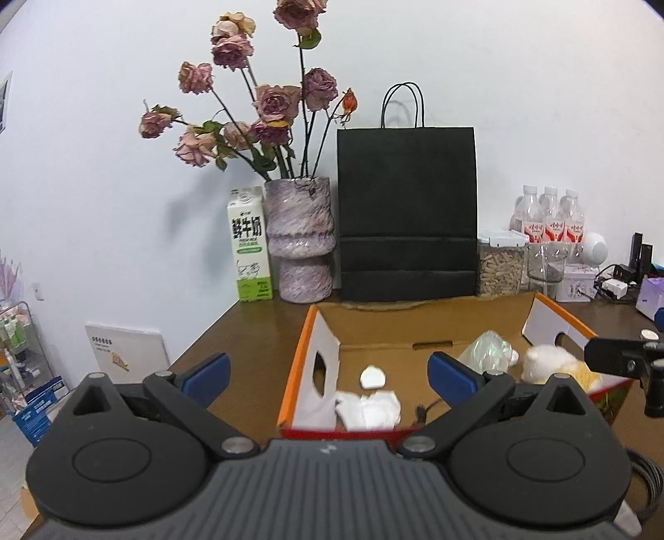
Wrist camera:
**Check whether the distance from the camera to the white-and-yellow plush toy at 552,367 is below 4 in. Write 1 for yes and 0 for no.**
0

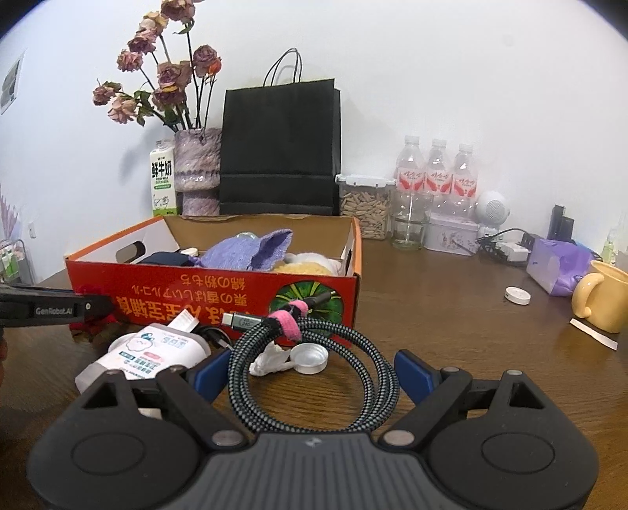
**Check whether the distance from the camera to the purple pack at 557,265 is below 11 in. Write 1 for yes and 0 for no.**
0

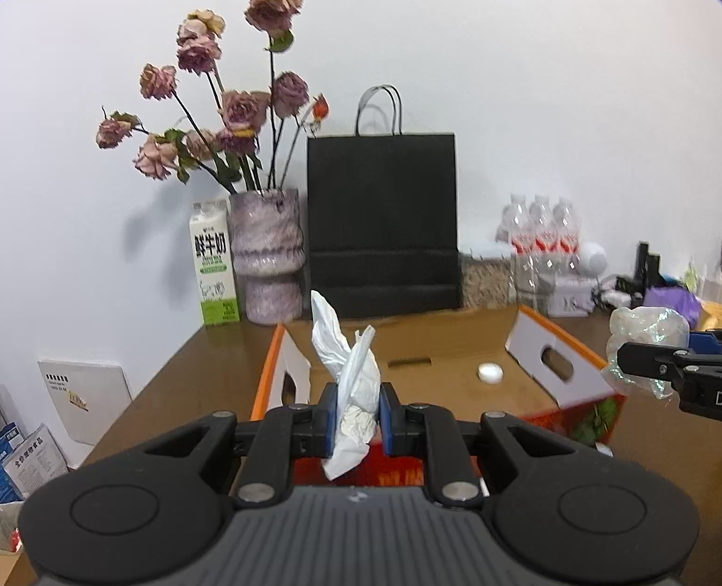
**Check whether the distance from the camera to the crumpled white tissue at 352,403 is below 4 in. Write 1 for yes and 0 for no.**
0

